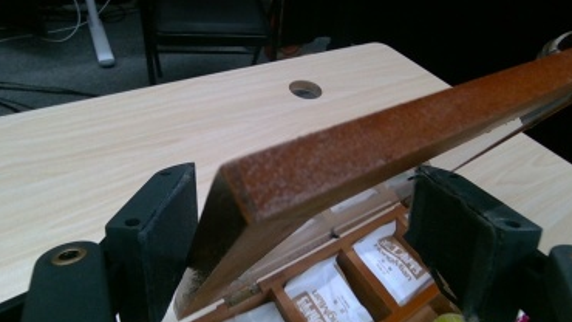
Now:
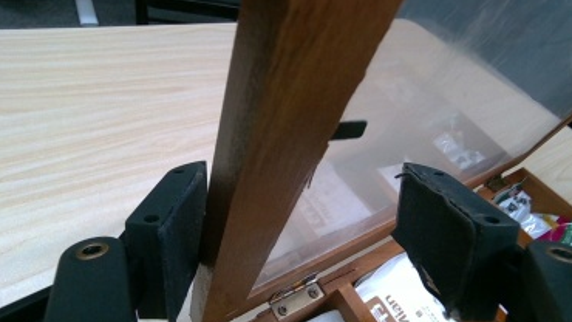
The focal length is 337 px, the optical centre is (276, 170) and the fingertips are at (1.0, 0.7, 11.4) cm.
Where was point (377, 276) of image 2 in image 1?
[304, 278]
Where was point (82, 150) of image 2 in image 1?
[106, 199]
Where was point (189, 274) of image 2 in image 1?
[174, 279]
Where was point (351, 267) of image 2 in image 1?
[282, 273]
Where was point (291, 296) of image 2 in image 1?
[238, 294]
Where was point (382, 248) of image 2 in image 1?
[307, 258]
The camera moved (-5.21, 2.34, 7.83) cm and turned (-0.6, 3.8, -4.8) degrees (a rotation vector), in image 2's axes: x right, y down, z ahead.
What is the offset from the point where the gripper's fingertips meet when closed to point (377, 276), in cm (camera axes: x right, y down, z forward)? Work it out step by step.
Same point in image 1: (304, 278)
Lens distortion: small
Without the rotation = (304, 278) rotated by (0.6, -3.8, 4.8) degrees = (273, 275)
Shift in x = 273 - 377 = -104 px
Pixels from centre = 273 - 276 = -3 px
Depth = (focal length * move right - pixels from centre * move ahead) / shift = (337 * (-5.21) - (-3) * 7.83) / (-104) = (-1755.77 - (-23.49)) / (-104) = -1732.28 / (-104) = 16.7 cm
Right of the camera = (x - centre x) * depth / focal length = (377 - 276) * 16.7 / 337 = 5.0 cm
Down from the camera = (y - centre y) * depth / focal length = (276 - 170) * 16.7 / 337 = 5.3 cm
From the fingertips = (right, down, depth) - fingertips = (5.0, 5.3, 16.7) - (1.0, 0.7, 11.4) = (4.0, 4.6, 5.3) cm
Between the fingers? no
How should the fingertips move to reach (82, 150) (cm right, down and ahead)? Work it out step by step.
Same point in image 1: (106, 199)
Lens distortion: small
Without the rotation = (106, 199) rotated by (0.6, -3.8, 4.8) degrees = (75, 181)
Shift in y = 181 - 150 = 31 px
Pixels from centre = 181 - 170 = 11 px
Depth = (focal length * move down - pixels from centre * move ahead) / shift = (337 * 2.34 - 11 * 7.83) / 31 = (788.58 - 86.13) / 31 = 702.45 / 31 = 22.7 cm
Right of the camera = (x - centre x) * depth / focal length = (82 - 276) * 22.7 / 337 = -13.1 cm
Down from the camera = (y - centre y) * depth / focal length = (150 - 170) * 22.7 / 337 = -1.3 cm
From the fingertips = (right, down, depth) - fingertips = (-13.1, -1.3, 22.7) - (1.0, 0.7, 11.4) = (-14.1, -2.0, 11.3) cm
Between the fingers? no
